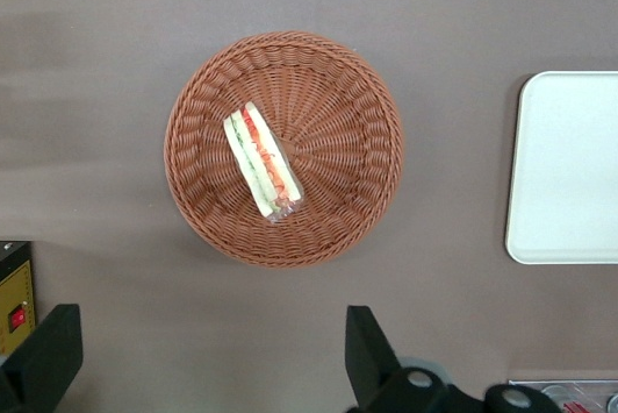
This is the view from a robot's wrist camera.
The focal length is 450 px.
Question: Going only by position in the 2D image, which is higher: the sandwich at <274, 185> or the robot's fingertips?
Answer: the sandwich at <274, 185>

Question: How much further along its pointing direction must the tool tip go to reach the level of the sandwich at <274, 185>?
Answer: 33.7 centimetres

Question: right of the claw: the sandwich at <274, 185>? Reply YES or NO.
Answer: YES

